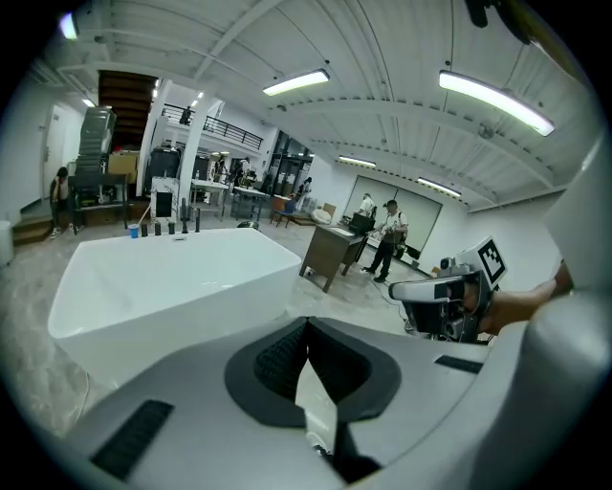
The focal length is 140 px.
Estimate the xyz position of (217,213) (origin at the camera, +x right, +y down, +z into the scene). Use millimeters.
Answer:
(-2207, -825, 3281)

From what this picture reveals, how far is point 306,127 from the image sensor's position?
10.663 feet

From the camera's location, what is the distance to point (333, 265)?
5.559 feet

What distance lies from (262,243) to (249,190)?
2716mm

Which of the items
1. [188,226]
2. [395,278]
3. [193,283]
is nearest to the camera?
[193,283]

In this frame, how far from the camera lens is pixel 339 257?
163.8 centimetres

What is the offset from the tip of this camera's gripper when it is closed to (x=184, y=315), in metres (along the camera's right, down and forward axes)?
(-0.511, 0.234, 0.354)

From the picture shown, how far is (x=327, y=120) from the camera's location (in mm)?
2600

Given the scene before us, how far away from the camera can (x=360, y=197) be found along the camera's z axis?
16.234 feet

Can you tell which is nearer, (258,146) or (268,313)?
(268,313)

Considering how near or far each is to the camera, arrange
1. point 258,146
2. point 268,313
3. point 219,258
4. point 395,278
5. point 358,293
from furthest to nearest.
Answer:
1. point 258,146
2. point 395,278
3. point 358,293
4. point 268,313
5. point 219,258

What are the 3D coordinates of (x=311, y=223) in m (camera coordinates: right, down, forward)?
(0.228, -0.849, 5.263)

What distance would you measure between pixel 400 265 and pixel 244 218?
4999mm

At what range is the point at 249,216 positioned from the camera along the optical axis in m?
3.782

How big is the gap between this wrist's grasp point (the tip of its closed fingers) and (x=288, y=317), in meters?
1.321

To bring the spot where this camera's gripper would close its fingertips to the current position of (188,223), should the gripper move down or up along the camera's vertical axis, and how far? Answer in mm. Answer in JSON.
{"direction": "up", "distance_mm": 501}

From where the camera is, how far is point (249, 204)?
12.505 ft

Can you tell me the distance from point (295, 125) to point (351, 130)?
151.6 centimetres

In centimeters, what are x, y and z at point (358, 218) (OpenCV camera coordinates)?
(103.1, -54.2, 268.7)

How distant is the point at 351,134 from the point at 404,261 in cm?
450.2

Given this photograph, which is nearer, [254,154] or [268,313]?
[268,313]

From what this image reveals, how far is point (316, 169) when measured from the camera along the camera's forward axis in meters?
5.099

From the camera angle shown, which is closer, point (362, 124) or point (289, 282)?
point (289, 282)

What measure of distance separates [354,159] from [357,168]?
1.018m

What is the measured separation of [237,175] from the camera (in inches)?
160.98

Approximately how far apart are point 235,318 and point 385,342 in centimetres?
90.5

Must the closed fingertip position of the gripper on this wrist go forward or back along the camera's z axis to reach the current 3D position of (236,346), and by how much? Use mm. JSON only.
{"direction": "back", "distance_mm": 48}
